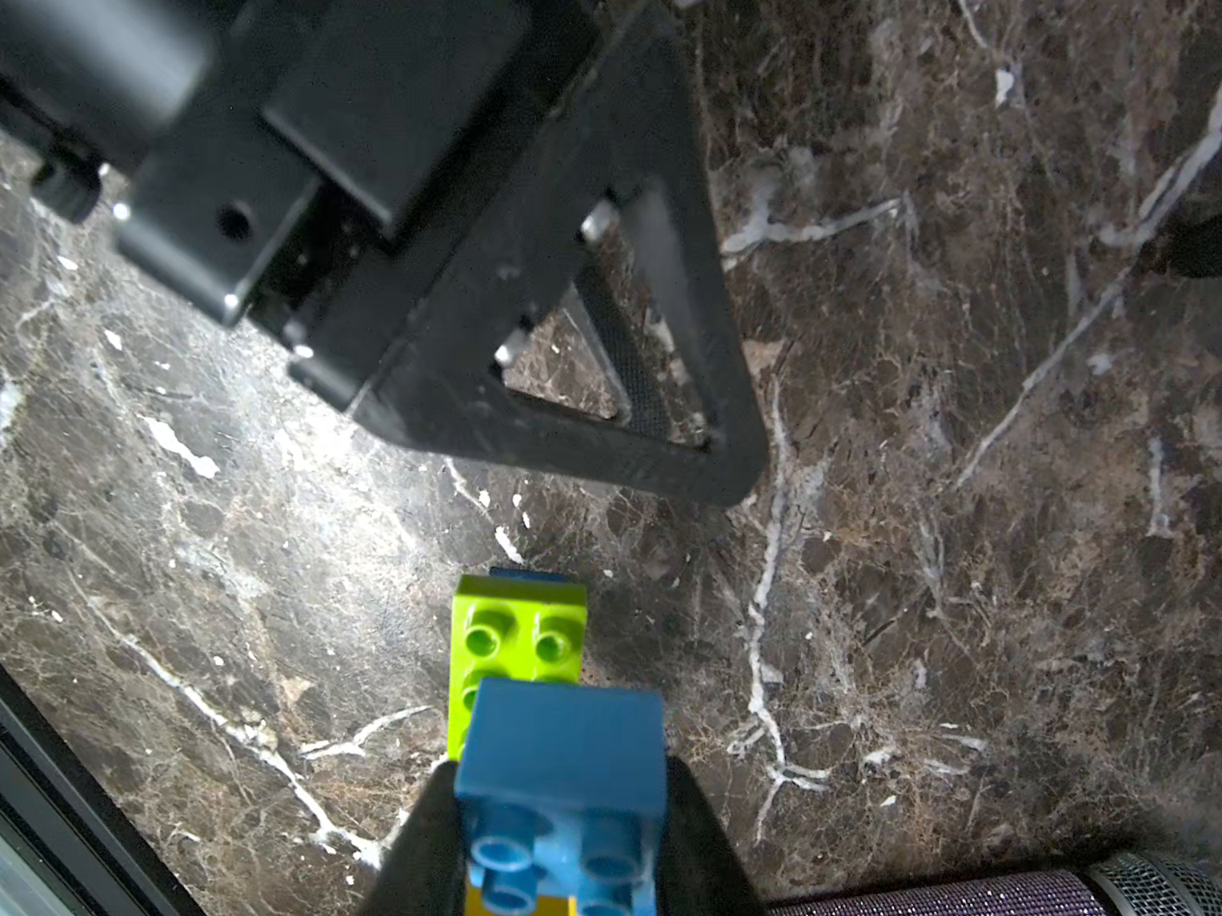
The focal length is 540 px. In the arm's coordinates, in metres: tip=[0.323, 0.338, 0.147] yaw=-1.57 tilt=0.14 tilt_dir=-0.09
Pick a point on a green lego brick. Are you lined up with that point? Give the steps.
Green lego brick: at (518, 620)
Going straight down, the gripper lands at: (554, 786)
Offset right in the image ≈ -0.008 m
Offset up in the image ≈ 0.009 m
Image right, in the arm's axes = (cos(yaw), sin(yaw)) = (cos(-1.57), sin(-1.57)) = (0.001, -1.000)
Image up, in the arm's axes = (-sin(yaw), cos(yaw)) = (1.000, 0.001)
Move = offset right × image right + offset up × image up = -0.008 × (0.001, -1.000) + 0.009 × (1.000, 0.001) = (0.009, 0.008) m
New position = tip + move = (0.323, 0.338) + (0.009, 0.008) = (0.332, 0.346) m
Distance to move = √(0.009² + 0.008²) = 0.012 m
Lined up (within 0.02 m)? 0.012 < 0.02, so yes
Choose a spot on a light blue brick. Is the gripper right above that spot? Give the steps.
Light blue brick: at (561, 774)
Going straight down, the gripper lands at: (554, 786)
Offset right in the image ≈ 0.001 m
Offset up in the image ≈ 0.013 m
Image right, in the arm's axes = (cos(yaw), sin(yaw)) = (cos(-1.57), sin(-1.57)) = (0.001, -1.000)
Image up, in the arm's axes = (-sin(yaw), cos(yaw)) = (1.000, 0.001)
Move = offset right × image right + offset up × image up = 0.001 × (0.001, -1.000) + 0.013 × (1.000, 0.001) = (0.013, -0.001) m
New position = tip + move = (0.323, 0.338) + (0.013, -0.001) = (0.336, 0.337) m
Distance to move = √(0.013² + (-0.001)²) = 0.013 m
Lined up (within 0.02 m)? 0.013 < 0.02, so yes
